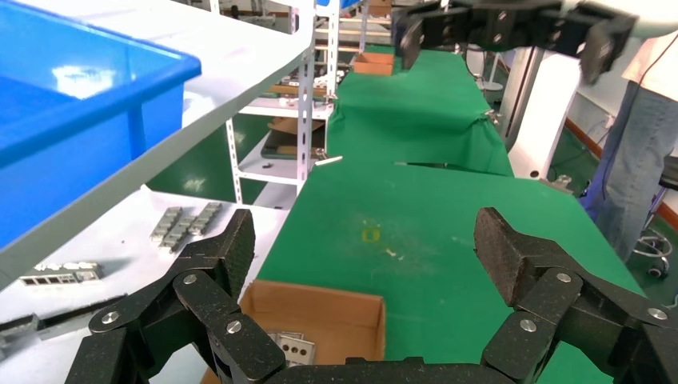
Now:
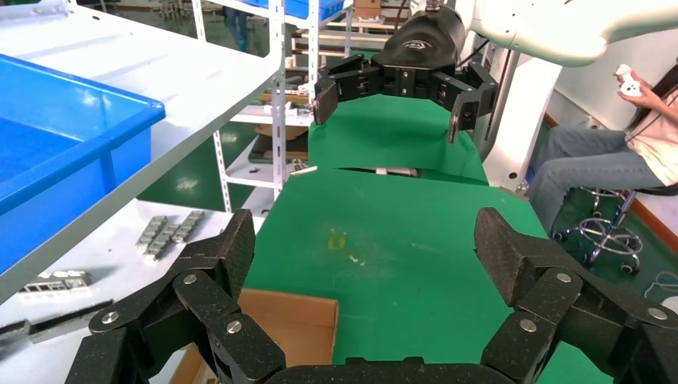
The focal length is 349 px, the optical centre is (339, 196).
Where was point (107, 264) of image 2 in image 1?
[120, 256]
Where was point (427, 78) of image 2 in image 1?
[529, 20]
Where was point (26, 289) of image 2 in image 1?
[34, 281]
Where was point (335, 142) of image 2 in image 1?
[354, 135]
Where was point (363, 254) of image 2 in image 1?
[400, 247]
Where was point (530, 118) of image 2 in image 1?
[554, 114]
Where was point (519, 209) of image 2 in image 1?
[563, 203]
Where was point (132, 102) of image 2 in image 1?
[162, 56]
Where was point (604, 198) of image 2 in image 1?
hidden
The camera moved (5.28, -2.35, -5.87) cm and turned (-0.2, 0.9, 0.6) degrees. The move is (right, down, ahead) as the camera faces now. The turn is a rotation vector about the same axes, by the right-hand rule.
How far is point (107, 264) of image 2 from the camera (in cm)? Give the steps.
Match in image 1: (120, 256)
Lens distortion: small
With the camera's turn undone = (120, 256) rotated by (0.2, -0.9, -0.6) degrees = (113, 258)
Parallax in x = 113 - 107 = 6 px, too small to triangulate
Depth ~ 77.5 cm
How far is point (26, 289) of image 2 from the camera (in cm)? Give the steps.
Match in image 1: (34, 281)
Lens distortion: small
With the camera's turn undone = (34, 281) rotated by (0.2, -0.9, -0.6) degrees = (25, 284)
Parallax in y = 284 - 289 = -5 px, too small to triangulate
Depth ~ 68.3 cm
